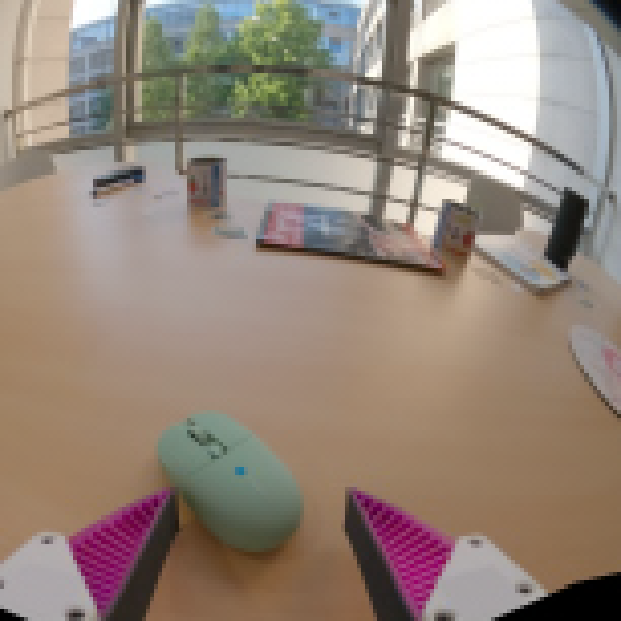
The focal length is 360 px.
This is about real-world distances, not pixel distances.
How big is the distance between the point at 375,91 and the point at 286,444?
185.9 centimetres

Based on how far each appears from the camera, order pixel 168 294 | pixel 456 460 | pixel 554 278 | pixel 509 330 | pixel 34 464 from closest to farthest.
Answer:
1. pixel 34 464
2. pixel 456 460
3. pixel 168 294
4. pixel 509 330
5. pixel 554 278

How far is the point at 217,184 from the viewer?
0.576 meters

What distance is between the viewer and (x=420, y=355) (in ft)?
1.092

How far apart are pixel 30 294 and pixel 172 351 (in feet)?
0.751

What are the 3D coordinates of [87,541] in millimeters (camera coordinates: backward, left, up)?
(-78, 70, -72)

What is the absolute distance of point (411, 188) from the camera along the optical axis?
1.813m

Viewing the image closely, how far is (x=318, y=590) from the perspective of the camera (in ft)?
0.483

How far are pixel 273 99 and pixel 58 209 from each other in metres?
1.412

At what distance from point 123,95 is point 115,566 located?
2.249m

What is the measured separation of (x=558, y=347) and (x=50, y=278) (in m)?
0.683

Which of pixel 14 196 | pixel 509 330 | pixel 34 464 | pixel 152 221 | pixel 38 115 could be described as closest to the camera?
pixel 34 464

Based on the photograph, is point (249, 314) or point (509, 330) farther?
point (509, 330)

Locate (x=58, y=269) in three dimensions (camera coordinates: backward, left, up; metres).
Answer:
(-0.380, 0.324, 0.067)

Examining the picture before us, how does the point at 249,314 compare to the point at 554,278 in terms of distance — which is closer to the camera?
the point at 249,314

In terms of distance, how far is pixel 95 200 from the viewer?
622mm

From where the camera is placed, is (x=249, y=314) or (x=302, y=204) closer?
(x=249, y=314)

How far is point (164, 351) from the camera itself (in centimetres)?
28.4

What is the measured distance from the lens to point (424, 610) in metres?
0.059

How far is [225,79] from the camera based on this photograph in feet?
5.074

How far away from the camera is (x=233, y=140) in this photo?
174.0 centimetres

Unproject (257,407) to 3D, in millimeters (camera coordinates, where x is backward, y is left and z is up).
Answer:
(-250, 38, -70)

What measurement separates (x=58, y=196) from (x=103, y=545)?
34.18 inches
